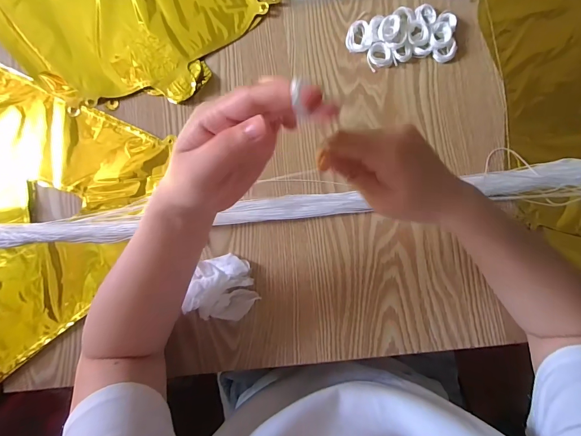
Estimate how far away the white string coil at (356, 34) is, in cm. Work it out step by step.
Edges: (358, 20), (358, 52)
Actual size ≈ 3.8 cm
Size in the image = 52 − 20 = 32 px
Focal length ≈ 350 px
Depth = focal length × actual size / size in the image = 350 × 3.8 / 32 = 41.6 cm
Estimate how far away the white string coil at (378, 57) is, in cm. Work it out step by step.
Edges: (377, 41), (386, 67)
Actual size ≈ 3.2 cm
Size in the image = √((386 − 377)² + (67 − 41)²) = 28 px
Depth = focal length × actual size / size in the image = 350 × 3.2 / 28 = 40.0 cm
